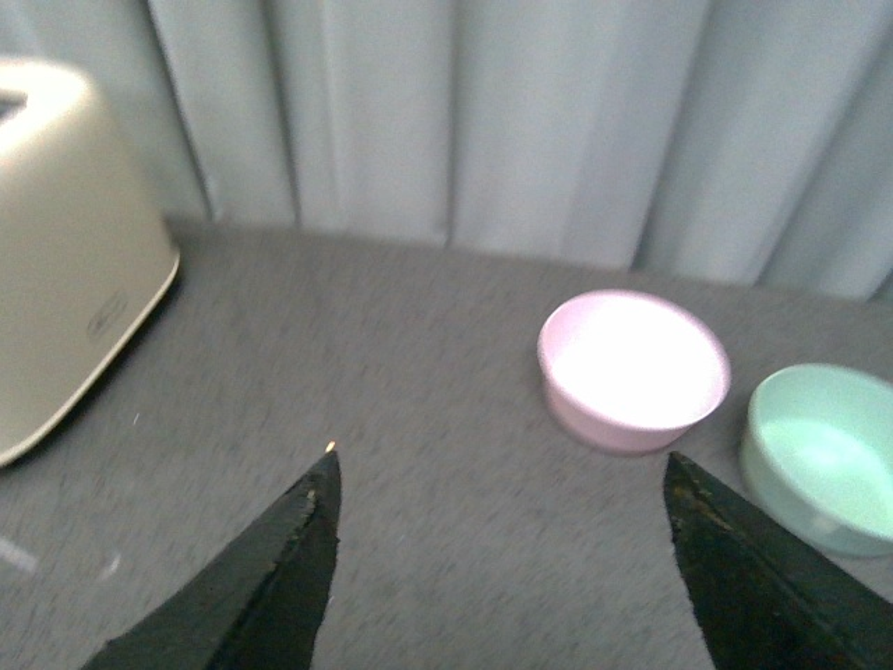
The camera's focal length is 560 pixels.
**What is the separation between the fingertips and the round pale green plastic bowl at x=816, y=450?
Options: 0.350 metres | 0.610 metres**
0.350 metres

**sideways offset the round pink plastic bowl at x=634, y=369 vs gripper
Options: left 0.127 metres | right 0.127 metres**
right 0.127 metres

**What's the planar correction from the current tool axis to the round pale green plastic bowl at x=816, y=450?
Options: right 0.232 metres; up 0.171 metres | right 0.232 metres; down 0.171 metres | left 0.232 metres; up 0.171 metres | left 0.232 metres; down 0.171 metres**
right 0.232 metres; down 0.171 metres

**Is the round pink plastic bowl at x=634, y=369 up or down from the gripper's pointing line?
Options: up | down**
down

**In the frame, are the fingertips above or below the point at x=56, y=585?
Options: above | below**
above

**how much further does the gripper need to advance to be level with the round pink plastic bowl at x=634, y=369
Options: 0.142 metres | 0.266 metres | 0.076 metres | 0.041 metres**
0.266 metres

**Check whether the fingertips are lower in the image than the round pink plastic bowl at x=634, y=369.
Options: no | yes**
yes

